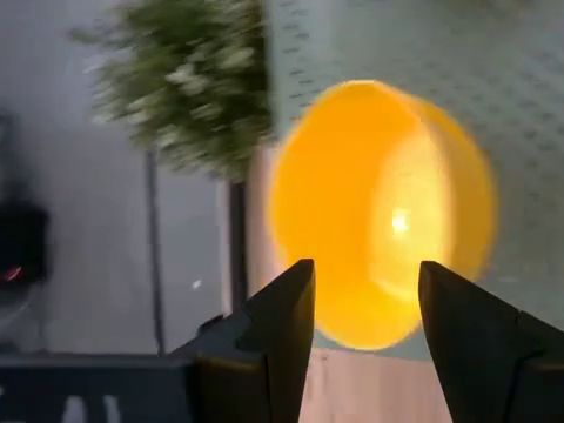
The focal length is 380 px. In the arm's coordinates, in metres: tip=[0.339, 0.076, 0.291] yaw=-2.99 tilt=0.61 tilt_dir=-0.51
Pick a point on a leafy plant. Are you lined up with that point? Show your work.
Leafy plant: at (180, 65)
Spot straight below the gripper: (465, 248)
Gap right in the picture ≈ -0.185 m
Gap up in the picture ≈ 0.127 m
Picture right, in the arm's axes = (cos(yaw), sin(yaw)) = (cos(-2.99), sin(-2.99)) = (-0.989, -0.151)
Picture up, in the arm's axes = (-sin(yaw), cos(yaw)) = (0.151, -0.989)
Move = gap right * picture right + gap up * picture up = -0.185 * (-0.989, -0.151) + 0.127 * (0.151, -0.989) = (0.202, -0.098) m
Target = tip + move = (0.339, 0.076) + (0.202, -0.098) = (0.541, -0.022) m
Length of the move = sqrt(0.202^2 + (-0.098)^2) = 0.225 m
Lined up (within 0.02 m)? 0.225 >= 0.02, so no
